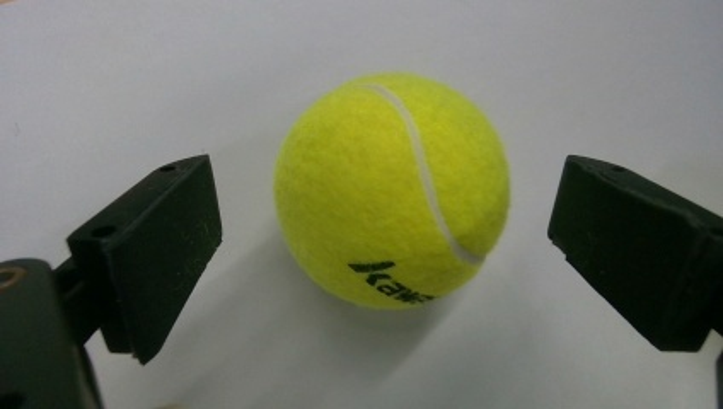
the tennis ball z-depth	0.078 m
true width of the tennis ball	0.057 m
